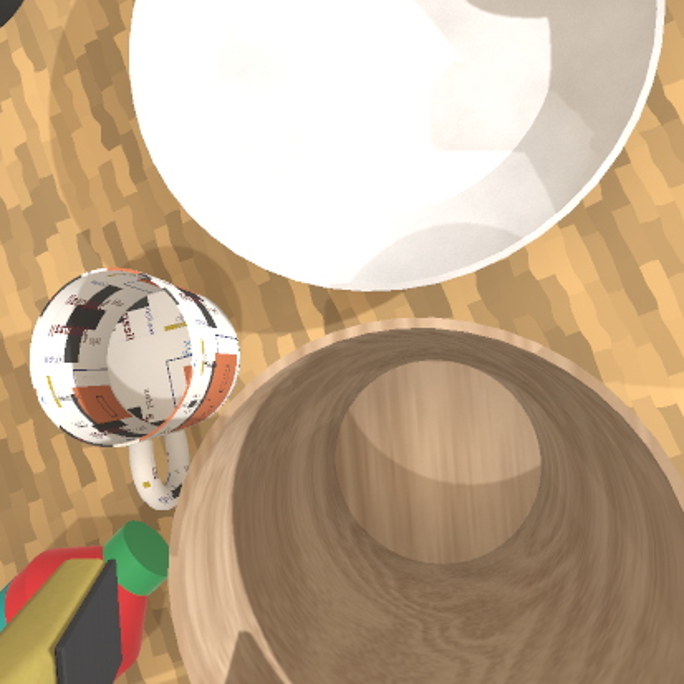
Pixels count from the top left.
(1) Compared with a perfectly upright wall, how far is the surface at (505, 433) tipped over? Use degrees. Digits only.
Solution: 90
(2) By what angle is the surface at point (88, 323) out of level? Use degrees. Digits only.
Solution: 88
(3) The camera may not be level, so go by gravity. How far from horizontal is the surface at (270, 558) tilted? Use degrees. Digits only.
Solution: 89
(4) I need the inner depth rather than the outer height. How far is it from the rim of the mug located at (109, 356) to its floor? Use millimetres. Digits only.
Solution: 60
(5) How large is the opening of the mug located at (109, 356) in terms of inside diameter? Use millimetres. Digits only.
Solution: 71
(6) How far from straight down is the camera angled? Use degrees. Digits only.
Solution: 9
